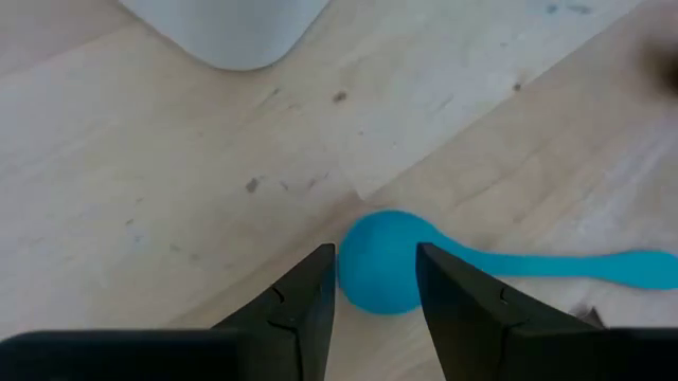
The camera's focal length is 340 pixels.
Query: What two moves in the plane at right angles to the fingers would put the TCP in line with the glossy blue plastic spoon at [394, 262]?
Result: Right by 0.008m and down by 0.006m.
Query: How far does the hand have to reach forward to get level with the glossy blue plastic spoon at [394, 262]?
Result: Approximately 0.005m.
